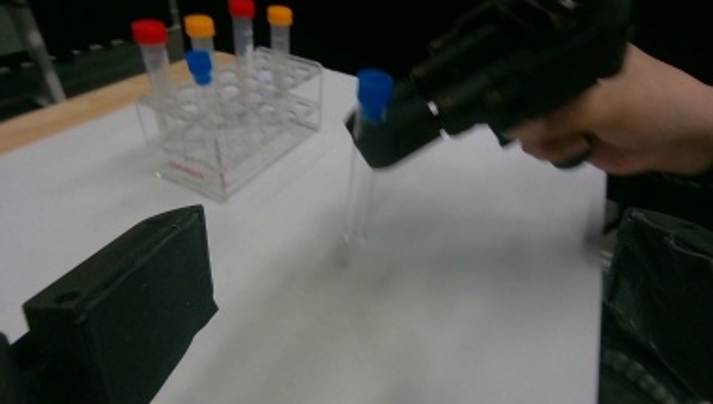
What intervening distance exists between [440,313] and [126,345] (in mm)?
232

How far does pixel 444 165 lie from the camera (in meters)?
0.415

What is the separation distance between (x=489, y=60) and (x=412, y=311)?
6.41 inches

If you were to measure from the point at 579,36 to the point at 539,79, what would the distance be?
0.085ft

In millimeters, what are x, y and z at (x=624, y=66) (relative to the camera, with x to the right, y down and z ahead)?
(123, -62, 181)

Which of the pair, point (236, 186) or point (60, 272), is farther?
point (236, 186)

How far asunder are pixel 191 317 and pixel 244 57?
0.352 metres

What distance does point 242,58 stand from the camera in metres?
0.390

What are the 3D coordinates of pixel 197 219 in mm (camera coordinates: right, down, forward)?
(-33, 4, 85)

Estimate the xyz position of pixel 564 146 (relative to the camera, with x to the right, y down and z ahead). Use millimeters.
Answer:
(113, -30, 217)

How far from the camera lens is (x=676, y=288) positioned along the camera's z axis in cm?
7.0

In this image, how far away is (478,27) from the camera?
0.220 metres

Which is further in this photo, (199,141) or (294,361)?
(199,141)

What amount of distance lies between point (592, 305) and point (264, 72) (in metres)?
0.340

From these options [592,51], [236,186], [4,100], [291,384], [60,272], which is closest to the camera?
[592,51]

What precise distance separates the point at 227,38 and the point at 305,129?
3.789 feet

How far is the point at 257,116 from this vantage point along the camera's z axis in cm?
35.3

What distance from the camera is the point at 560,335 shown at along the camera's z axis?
26.2 centimetres

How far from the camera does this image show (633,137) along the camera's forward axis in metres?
0.211

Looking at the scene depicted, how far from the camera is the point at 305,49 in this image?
1221 mm

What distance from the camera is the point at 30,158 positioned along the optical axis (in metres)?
0.371

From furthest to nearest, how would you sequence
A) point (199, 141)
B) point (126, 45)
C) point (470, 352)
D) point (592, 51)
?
point (126, 45), point (199, 141), point (470, 352), point (592, 51)

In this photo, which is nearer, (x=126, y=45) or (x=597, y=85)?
(x=597, y=85)
